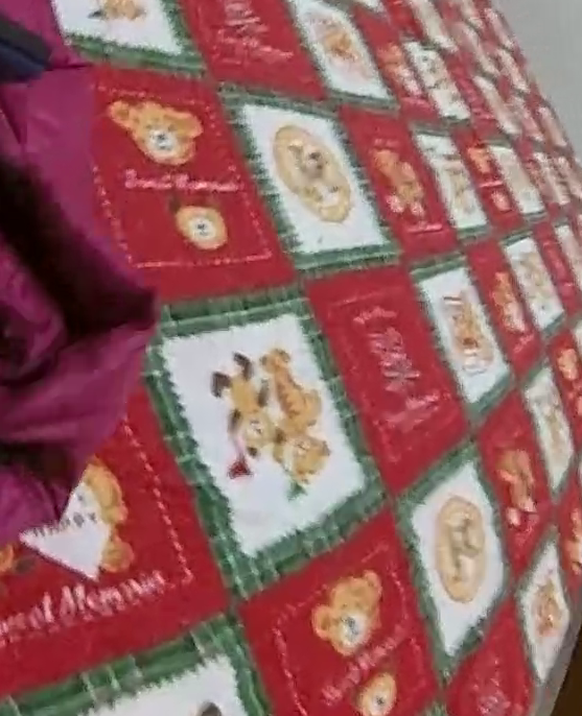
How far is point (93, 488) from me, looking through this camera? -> approx. 15.2cm
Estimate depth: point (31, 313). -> approx. 10.8cm
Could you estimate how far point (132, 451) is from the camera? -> approx. 16.4cm
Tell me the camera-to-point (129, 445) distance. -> approx. 16.3cm
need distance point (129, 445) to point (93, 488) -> approx. 1.6cm
